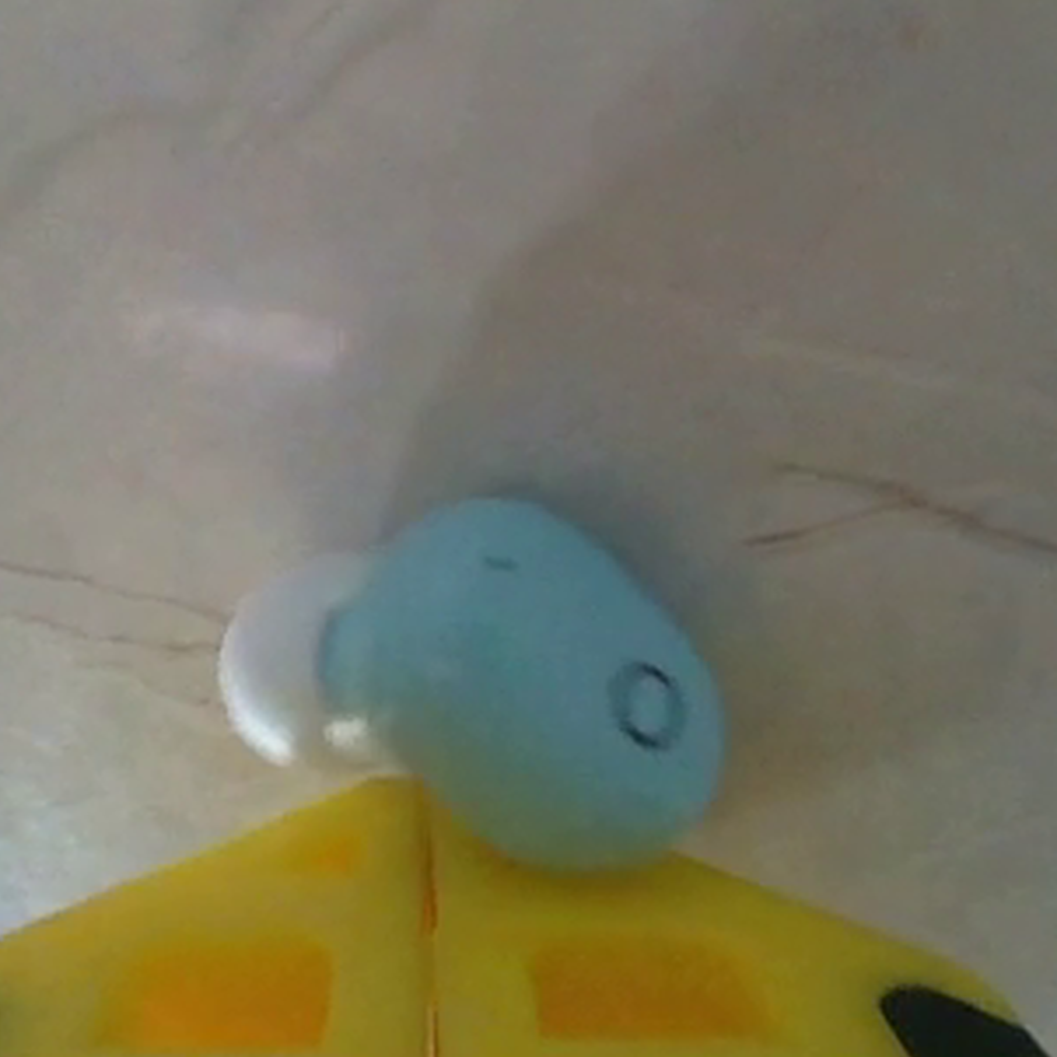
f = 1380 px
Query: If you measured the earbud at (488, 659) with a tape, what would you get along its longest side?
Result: Around 1.1 inches, longest side.
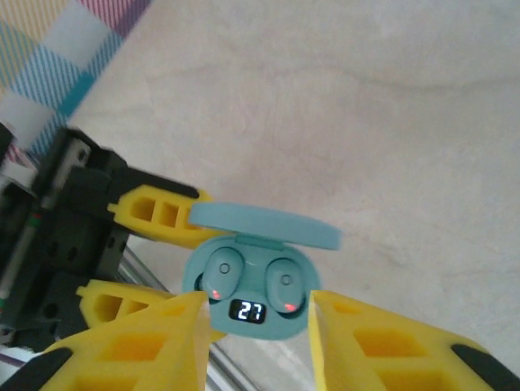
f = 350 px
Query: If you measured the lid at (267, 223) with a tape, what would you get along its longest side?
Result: Around 2.2 inches, longest side.
